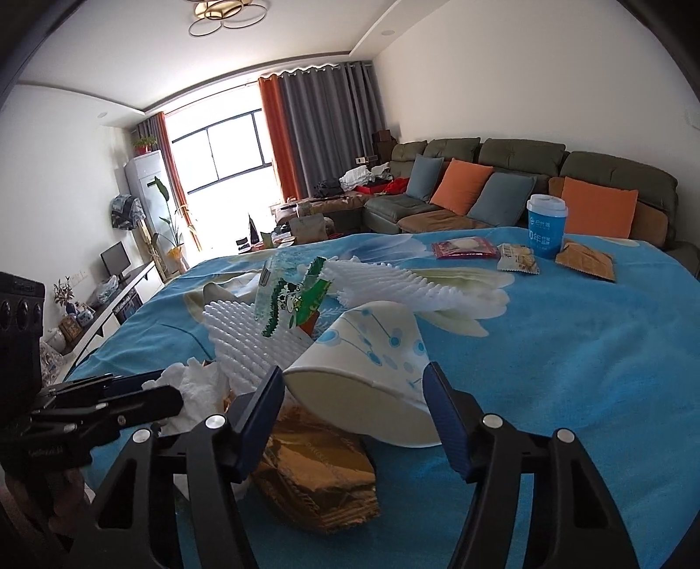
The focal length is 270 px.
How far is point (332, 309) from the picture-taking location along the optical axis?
25.2 centimetres

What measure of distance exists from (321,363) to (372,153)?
3.896 meters

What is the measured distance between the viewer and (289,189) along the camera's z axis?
3.434 meters

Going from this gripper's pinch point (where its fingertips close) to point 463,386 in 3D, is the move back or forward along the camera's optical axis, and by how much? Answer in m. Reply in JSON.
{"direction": "forward", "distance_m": 0.033}

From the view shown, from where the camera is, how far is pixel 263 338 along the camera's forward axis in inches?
6.63

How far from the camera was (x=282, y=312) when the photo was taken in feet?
0.610

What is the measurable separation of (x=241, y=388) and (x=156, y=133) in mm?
4221

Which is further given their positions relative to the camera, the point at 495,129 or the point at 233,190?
the point at 233,190

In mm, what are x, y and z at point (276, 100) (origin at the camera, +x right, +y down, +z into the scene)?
(-1023, -2724, 2759)

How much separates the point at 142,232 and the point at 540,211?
3602mm

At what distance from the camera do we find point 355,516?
9.4 centimetres

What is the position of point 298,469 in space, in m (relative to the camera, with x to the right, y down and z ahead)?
(-0.024, 0.072, 0.100)

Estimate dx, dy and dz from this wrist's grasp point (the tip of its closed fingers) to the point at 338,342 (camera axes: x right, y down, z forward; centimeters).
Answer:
(-0.9, -1.7, 0.9)

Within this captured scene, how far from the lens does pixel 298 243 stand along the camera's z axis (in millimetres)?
1163

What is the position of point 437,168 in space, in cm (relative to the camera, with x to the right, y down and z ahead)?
(66.9, -106.7, 187.0)

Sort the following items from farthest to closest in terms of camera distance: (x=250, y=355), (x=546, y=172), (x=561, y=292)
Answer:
(x=546, y=172) > (x=561, y=292) > (x=250, y=355)

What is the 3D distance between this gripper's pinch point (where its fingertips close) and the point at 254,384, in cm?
5.5

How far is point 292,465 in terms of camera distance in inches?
3.98

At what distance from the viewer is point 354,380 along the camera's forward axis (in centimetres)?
12.4

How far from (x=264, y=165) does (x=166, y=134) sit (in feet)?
5.304

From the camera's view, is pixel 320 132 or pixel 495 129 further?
pixel 320 132

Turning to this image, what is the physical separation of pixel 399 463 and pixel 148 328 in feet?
1.243

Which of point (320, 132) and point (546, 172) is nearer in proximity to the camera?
point (546, 172)

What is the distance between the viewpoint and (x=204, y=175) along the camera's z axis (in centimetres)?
317.6

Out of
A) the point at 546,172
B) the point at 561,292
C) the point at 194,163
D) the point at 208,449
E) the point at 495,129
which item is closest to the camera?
the point at 208,449

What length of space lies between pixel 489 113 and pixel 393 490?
2315 mm

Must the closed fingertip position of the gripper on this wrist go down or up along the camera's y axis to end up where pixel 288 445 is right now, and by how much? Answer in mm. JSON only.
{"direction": "down", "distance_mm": 30}
